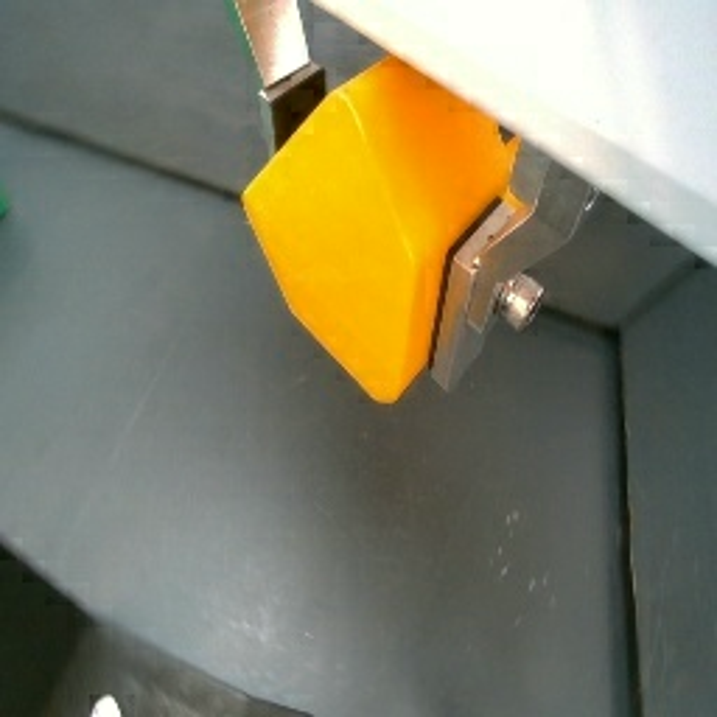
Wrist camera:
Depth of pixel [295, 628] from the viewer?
7.4 in
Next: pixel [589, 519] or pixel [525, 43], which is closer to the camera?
pixel [525, 43]
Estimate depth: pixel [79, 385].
9.3 in
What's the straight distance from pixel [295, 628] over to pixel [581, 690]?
4.8 in
